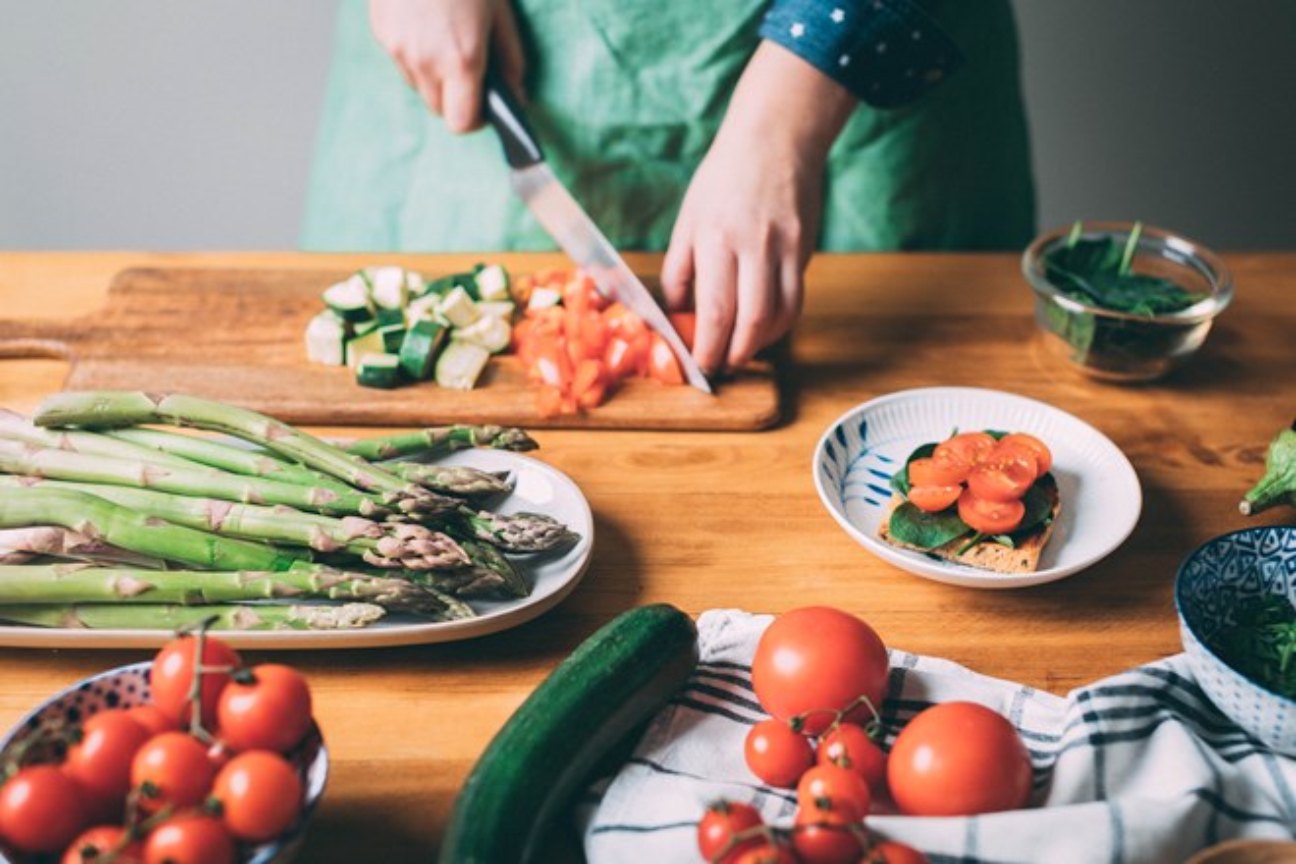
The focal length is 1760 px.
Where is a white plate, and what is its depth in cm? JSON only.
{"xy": [967, 411], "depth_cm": 105.7}
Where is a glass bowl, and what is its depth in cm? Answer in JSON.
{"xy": [1118, 328], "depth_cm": 107.2}
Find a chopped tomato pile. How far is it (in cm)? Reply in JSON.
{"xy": [588, 344], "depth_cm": 107.9}
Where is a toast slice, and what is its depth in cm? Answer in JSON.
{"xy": [988, 546], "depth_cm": 93.8}
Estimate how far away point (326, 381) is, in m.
1.077
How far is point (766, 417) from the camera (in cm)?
105.7
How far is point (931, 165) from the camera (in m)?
1.247
